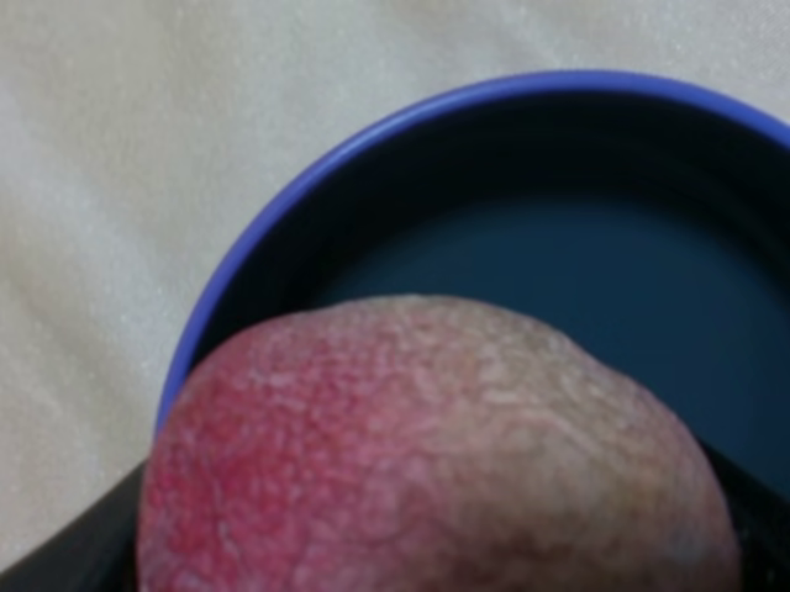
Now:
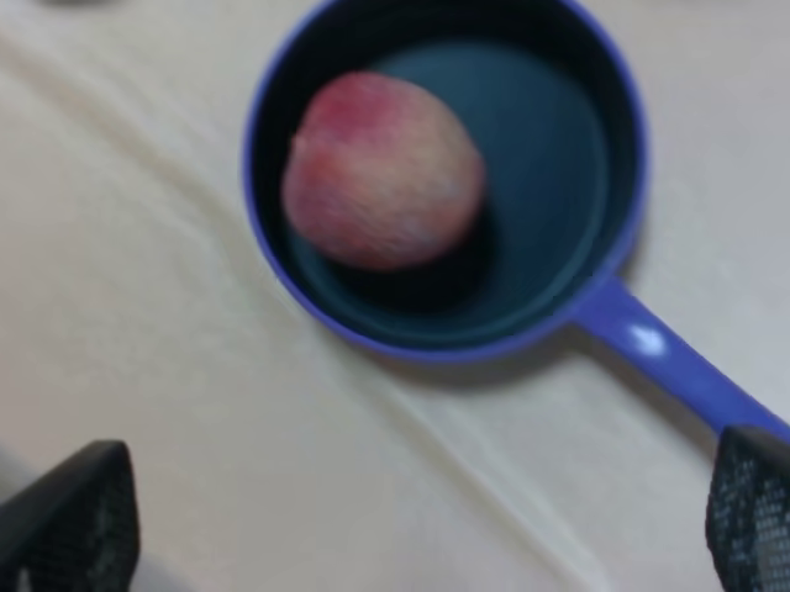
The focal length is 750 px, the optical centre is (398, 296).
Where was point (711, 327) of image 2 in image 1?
out of view
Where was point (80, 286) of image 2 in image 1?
out of view
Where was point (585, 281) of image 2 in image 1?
out of view
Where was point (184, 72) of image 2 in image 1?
[80, 81]
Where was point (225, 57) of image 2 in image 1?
[163, 73]
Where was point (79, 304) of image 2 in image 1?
out of view
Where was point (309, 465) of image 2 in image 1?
out of view
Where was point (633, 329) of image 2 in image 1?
out of view
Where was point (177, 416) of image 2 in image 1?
out of view
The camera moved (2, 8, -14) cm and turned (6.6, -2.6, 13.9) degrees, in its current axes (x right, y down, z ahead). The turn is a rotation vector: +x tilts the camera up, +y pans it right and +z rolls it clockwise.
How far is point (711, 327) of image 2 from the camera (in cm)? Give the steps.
In image 1: out of view, so can't triangulate
Depth ≈ 30.5 cm
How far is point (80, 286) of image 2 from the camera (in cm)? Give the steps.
In image 1: out of view, so can't triangulate
Depth ≈ 30.7 cm
